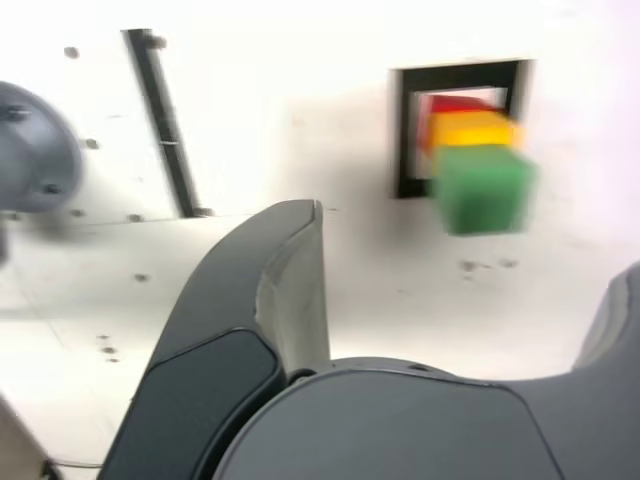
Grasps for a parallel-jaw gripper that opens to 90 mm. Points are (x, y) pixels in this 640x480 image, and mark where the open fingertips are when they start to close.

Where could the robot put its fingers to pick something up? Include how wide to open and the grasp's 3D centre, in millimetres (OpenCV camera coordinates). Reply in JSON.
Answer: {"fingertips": [[418, 144], [528, 195]], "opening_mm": 81, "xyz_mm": [97, -42, 237]}

